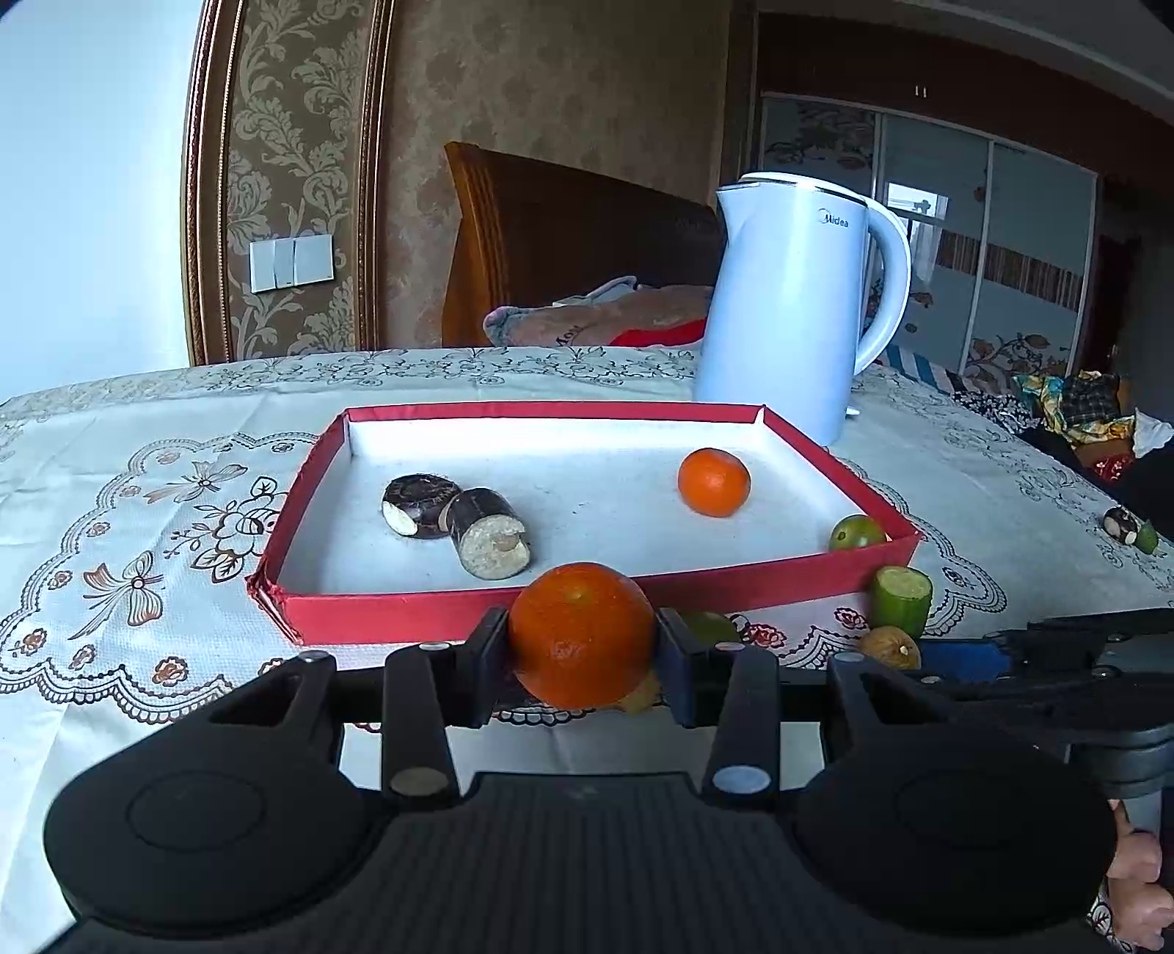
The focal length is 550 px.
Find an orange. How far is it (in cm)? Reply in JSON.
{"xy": [582, 633], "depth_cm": 13.2}
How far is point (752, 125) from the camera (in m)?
2.832
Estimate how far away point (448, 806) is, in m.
0.058
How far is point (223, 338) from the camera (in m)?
0.762
